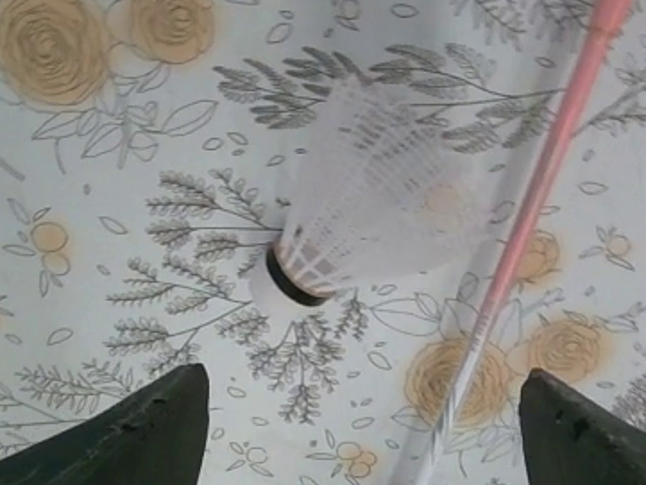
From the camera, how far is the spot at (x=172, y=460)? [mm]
Approx. 122 mm
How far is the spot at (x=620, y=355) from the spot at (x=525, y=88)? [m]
Approx. 0.104 m
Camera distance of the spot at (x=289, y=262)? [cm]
Approx. 22.1 cm
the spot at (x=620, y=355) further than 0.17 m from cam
Yep
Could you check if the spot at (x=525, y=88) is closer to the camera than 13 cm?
Nope
